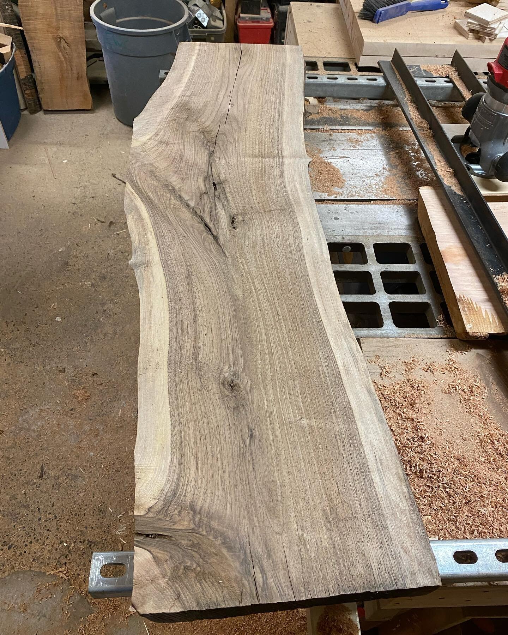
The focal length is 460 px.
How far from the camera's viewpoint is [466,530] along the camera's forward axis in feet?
2.49

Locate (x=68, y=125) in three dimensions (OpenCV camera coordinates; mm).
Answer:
(-1269, -1315, 3166)

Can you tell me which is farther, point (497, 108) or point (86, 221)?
point (86, 221)

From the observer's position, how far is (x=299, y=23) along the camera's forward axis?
195 centimetres

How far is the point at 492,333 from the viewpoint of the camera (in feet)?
3.04

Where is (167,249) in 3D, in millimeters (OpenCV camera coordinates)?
(-186, -146, 988)

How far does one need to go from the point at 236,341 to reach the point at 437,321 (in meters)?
0.47

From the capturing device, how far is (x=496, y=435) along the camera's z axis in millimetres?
856

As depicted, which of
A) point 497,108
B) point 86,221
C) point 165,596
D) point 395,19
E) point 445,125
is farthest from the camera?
point 86,221

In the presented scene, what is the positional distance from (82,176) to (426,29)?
6.69ft

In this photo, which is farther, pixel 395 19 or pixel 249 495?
pixel 395 19

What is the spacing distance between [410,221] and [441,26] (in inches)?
43.1

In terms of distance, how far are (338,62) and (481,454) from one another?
5.04ft

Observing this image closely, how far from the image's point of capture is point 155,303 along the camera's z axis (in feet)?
2.91

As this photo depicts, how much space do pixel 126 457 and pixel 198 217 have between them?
3.73ft

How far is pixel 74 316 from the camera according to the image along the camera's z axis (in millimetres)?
2207

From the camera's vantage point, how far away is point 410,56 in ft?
5.70

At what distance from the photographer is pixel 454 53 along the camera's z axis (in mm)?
1695

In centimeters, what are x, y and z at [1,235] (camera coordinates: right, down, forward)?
(-135, -44, 248)

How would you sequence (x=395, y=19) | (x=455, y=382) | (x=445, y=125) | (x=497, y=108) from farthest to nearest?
(x=395, y=19) > (x=445, y=125) > (x=497, y=108) > (x=455, y=382)

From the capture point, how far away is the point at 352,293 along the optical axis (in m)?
1.45

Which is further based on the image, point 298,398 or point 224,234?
point 224,234

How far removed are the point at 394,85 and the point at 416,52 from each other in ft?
1.16
